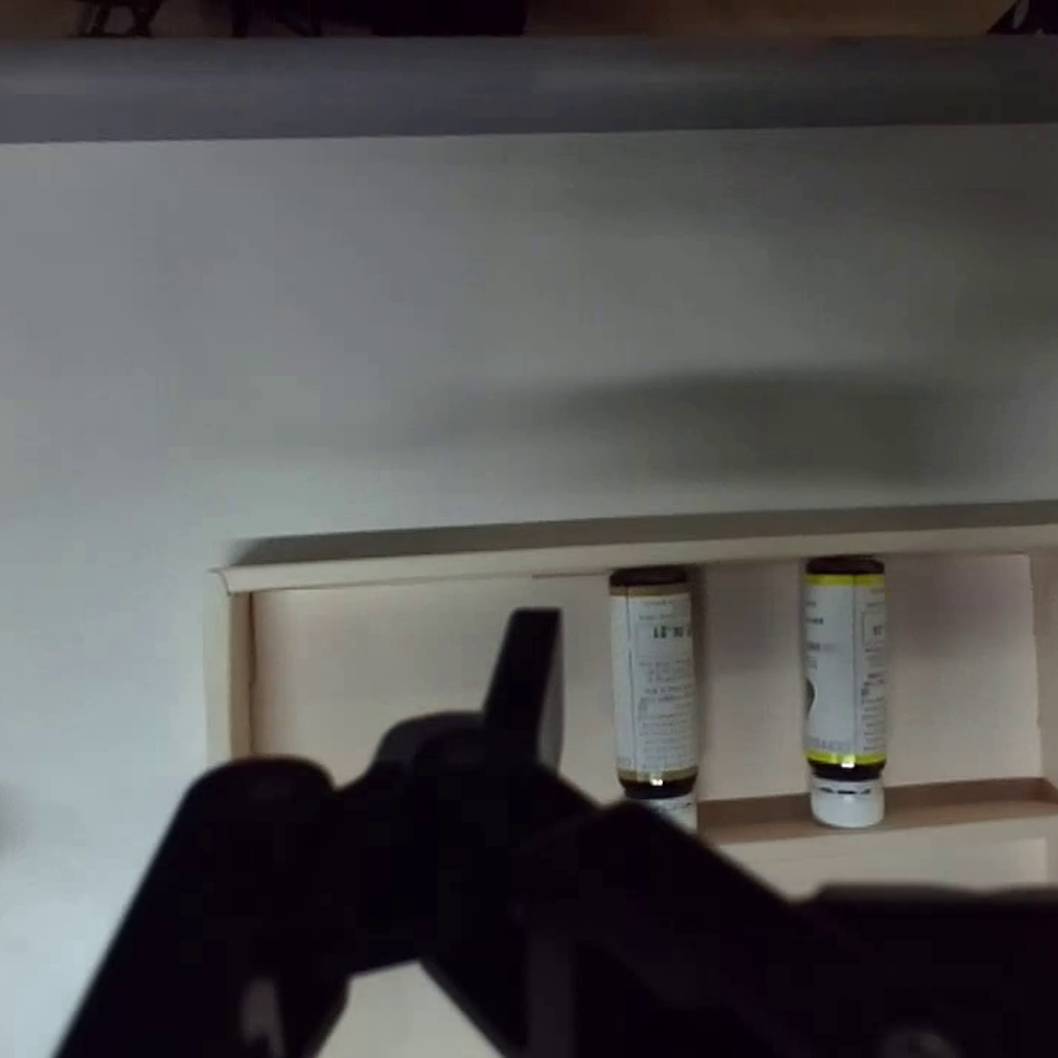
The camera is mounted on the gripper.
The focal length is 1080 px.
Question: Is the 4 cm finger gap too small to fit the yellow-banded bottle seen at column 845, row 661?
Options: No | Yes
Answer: No

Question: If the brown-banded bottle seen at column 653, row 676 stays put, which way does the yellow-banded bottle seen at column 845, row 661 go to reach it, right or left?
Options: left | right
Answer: left

